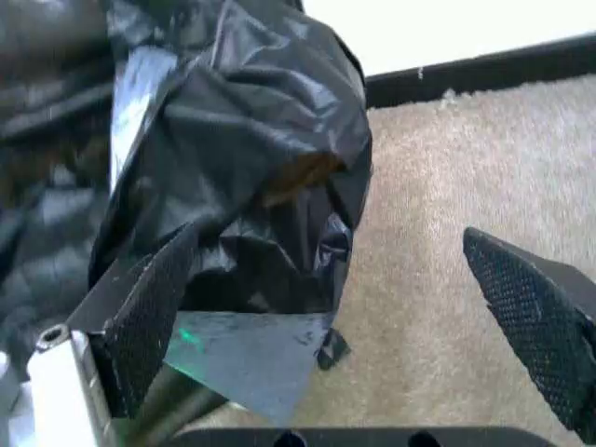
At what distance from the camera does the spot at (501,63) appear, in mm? 463
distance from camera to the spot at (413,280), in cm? 40.5
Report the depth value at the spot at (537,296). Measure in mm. 81
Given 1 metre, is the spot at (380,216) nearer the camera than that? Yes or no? yes
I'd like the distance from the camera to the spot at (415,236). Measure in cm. 43.2
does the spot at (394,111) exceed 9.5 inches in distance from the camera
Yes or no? yes
